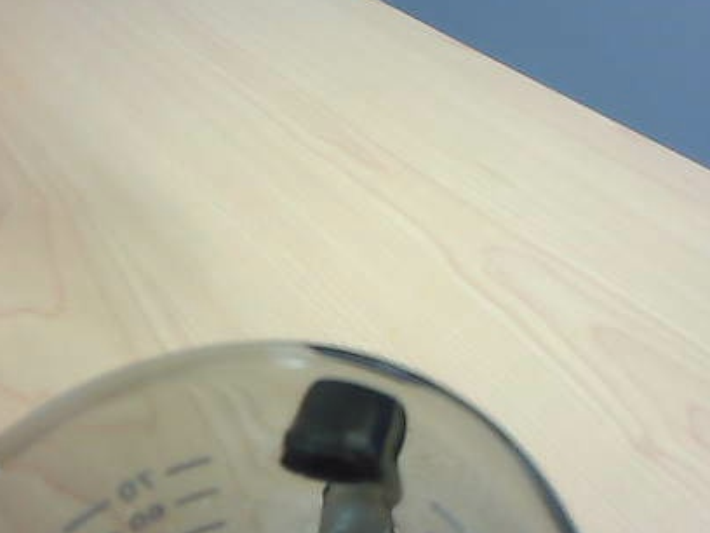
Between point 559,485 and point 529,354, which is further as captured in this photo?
point 529,354

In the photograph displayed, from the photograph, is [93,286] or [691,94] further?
[691,94]

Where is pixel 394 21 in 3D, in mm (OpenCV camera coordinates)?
(31, -195, 635)

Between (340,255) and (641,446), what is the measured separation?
0.482 feet

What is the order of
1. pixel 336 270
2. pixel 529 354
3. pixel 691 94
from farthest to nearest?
pixel 691 94 → pixel 336 270 → pixel 529 354

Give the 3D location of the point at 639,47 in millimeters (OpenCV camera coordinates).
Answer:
(596, -457, 1670)

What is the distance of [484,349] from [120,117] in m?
0.24

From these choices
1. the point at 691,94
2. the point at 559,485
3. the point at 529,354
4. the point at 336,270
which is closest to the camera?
the point at 559,485

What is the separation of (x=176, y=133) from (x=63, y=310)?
0.16 meters

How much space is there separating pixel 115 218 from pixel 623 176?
0.28 meters

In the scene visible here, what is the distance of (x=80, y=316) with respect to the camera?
29.4cm

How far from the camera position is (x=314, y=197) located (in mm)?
390

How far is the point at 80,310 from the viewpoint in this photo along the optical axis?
297 millimetres

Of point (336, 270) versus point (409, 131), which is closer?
point (336, 270)

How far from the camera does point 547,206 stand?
0.41 m

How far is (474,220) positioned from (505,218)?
0.67 inches

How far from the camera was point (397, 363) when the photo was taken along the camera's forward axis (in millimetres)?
295

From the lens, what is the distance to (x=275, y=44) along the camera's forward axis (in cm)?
55.9

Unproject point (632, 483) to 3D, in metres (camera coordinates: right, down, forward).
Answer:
(0.092, 0.072, 0.261)

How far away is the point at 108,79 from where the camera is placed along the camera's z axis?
0.47 metres

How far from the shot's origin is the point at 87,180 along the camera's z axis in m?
0.38

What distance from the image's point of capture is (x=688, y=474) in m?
0.27
